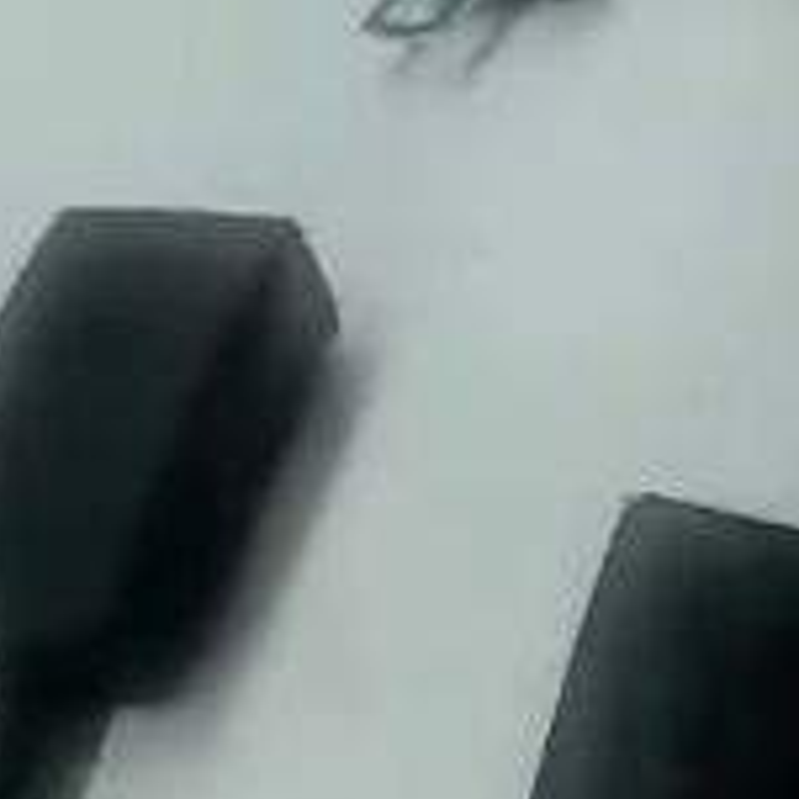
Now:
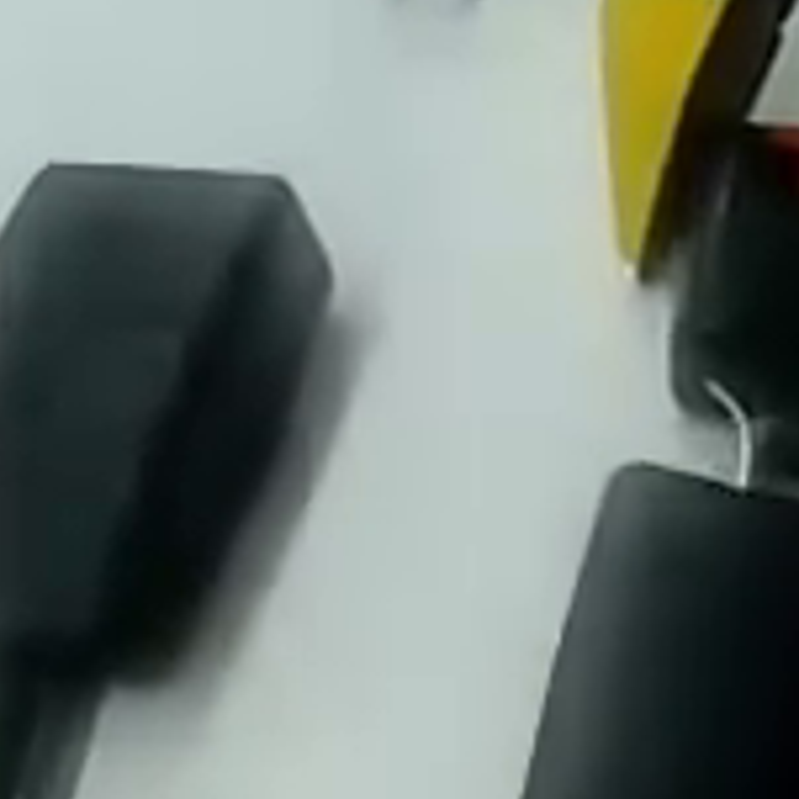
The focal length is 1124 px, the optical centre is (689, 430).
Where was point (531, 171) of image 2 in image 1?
[529, 223]
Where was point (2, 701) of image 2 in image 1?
[10, 717]
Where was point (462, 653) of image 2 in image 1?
[465, 668]
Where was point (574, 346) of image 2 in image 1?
[582, 381]
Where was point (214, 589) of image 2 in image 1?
[223, 611]
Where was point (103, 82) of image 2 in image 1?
[116, 144]
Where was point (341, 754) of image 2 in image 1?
[346, 765]
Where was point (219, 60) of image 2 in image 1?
[228, 124]
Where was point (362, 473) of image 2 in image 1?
[368, 501]
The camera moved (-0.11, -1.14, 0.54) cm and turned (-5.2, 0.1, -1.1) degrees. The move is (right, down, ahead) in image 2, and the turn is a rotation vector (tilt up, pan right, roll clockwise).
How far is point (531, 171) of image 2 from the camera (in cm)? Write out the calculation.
Same point in image 1: (529, 223)
Lens distortion: small
With the camera's turn undone = (529, 223) rotated by (5.2, -0.1, 1.1) degrees = (529, 112)
Shift in y = 112 − 171 = -59 px
Pixels from centre = 112 − 430 = -318 px
Depth = (focal length × move down − pixels from centre × move ahead) / shift = (1124 × (-1.14) − (-318) × 0.54) / (-59) = (-1281.36 − (-171.72)) / (-59) = -1109.64 / (-59) = 18.8 cm
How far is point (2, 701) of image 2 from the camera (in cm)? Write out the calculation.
Same point in image 1: (10, 717)
Lens distortion: too large to triangulate
Estimated depth ≈ 13.0 cm
